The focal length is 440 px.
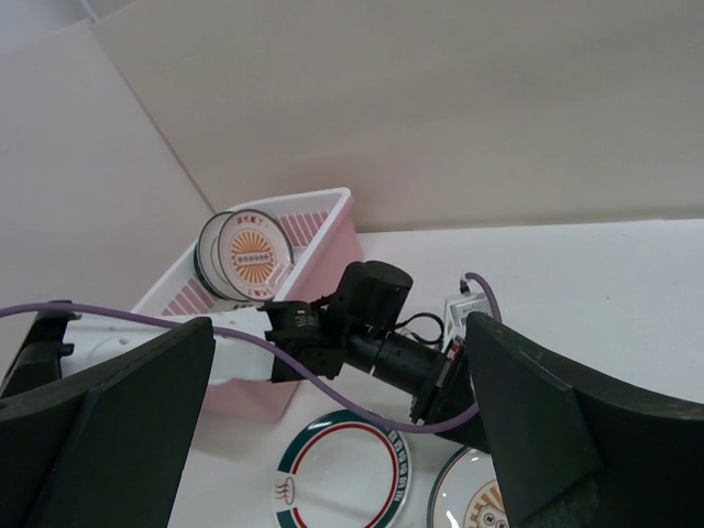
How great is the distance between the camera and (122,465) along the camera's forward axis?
0.296 feet

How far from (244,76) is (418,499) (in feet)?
2.423

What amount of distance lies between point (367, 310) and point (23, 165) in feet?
2.316

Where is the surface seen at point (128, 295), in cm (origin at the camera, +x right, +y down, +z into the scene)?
(-48.3, 6.0, 92.3)

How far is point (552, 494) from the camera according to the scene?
84 millimetres

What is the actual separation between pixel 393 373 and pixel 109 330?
276 millimetres

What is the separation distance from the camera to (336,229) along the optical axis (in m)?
0.726

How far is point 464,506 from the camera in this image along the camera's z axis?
454 millimetres

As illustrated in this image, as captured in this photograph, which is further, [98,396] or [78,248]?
[78,248]

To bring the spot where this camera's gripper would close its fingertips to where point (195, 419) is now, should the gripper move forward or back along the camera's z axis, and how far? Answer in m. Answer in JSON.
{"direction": "back", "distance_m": 0.019}

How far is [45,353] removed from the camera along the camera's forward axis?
1.125 ft

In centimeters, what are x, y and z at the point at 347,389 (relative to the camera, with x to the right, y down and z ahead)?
(-1.0, 17.9, 63.5)

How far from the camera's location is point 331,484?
0.529 m

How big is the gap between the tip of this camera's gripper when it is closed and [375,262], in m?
0.326

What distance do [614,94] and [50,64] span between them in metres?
0.949

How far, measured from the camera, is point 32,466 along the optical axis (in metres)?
0.066

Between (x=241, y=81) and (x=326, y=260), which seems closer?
(x=326, y=260)

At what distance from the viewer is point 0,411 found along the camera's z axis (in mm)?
72

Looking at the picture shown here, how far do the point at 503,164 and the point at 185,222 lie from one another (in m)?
0.737

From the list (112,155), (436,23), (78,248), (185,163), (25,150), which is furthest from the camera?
(185,163)

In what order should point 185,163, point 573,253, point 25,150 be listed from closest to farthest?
point 573,253 < point 25,150 < point 185,163

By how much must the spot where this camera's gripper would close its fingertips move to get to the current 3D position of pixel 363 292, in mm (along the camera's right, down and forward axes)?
(15, 6, 298)

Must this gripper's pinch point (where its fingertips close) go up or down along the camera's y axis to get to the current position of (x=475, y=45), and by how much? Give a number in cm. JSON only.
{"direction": "up", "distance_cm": 33.3}

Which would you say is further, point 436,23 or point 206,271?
point 206,271

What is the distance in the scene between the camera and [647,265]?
23.95 inches

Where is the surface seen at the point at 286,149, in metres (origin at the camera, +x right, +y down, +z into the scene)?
(-0.136, -0.239, 0.877)

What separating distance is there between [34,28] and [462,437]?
38.96 inches
